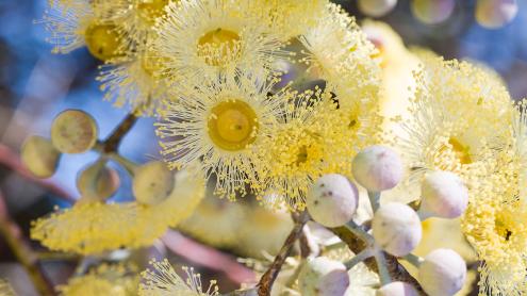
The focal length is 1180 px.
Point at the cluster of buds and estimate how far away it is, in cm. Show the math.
Location: (98, 170)
Opposite edges: (30, 136), (170, 192)
Size in the image = sqrt((170 - 30)^2 + (192 - 136)^2) = 151 px
Physical size: about 3.5 cm
Distance = focal length * physical size / size in the image = 1180 * 3.5 / 151 = 27.4 cm
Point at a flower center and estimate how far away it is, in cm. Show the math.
Location: (232, 125)
Opposite edges: (231, 150), (234, 99)
Size in the image = sqrt((234 - 231)^2 + (150 - 99)^2) = 51 px
Physical size: about 1.1 cm
Distance = focal length * physical size / size in the image = 1180 * 1.1 / 51 = 25.5 cm
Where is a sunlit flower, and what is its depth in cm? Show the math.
Location: (118, 219)
Opposite edges: (33, 239), (201, 198)
Size in the image = sqrt((201 - 33)^2 + (239 - 198)^2) = 173 px
Physical size: about 4.1 cm
Distance = focal length * physical size / size in the image = 1180 * 4.1 / 173 = 28.0 cm
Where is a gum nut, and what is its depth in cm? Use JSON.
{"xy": [332, 200], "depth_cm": 21.3}
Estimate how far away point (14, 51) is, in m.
0.357
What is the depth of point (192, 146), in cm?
24.8
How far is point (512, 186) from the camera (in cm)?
23.5
